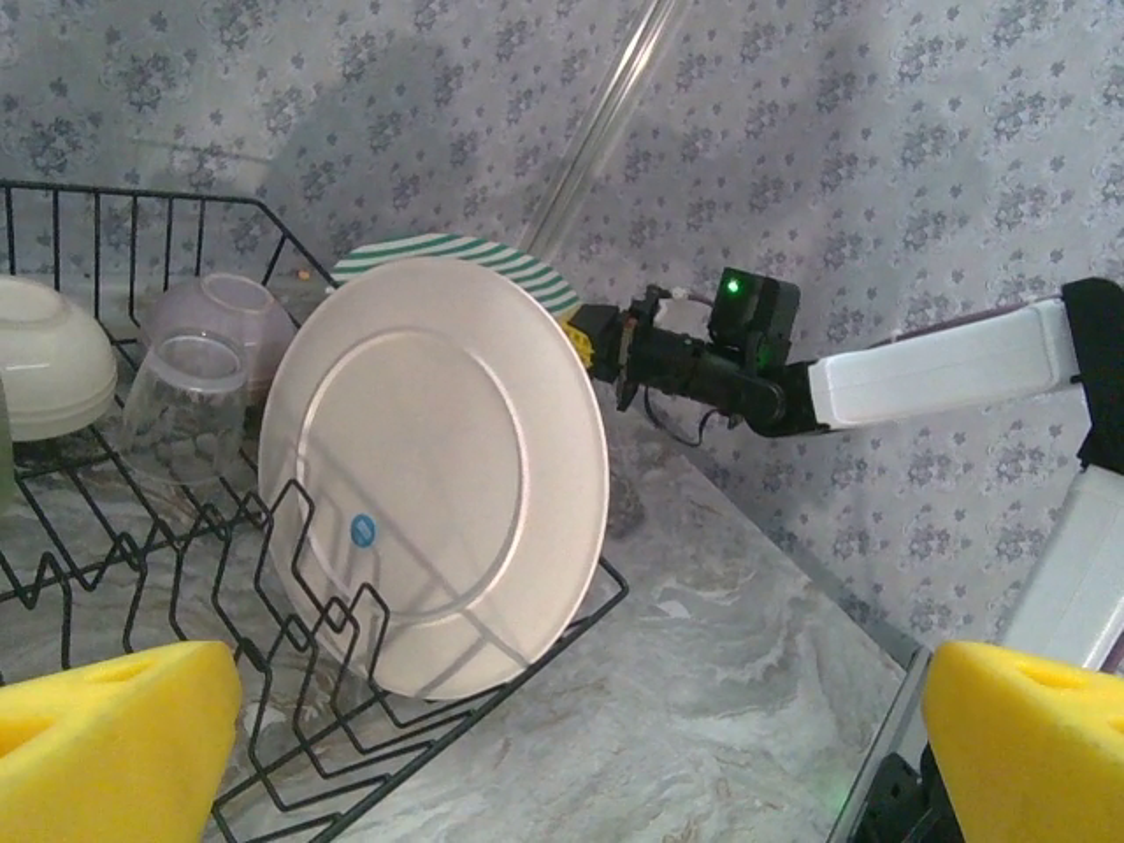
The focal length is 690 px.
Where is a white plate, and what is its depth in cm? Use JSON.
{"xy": [434, 417], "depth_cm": 38.4}
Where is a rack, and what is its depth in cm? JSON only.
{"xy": [118, 566], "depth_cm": 40.8}
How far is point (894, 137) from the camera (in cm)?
73.7
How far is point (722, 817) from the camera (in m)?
0.48
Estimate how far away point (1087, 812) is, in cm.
6.5
